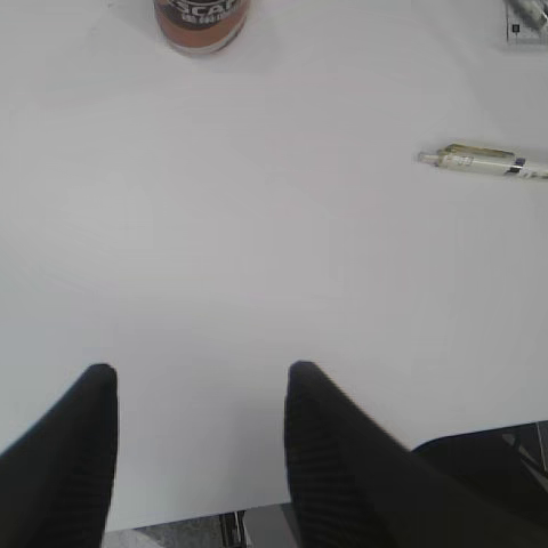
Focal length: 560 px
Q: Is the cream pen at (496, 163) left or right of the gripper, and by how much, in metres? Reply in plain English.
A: Around 0.183 m to the right.
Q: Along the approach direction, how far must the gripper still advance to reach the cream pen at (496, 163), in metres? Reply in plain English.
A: 0.246 m or so.
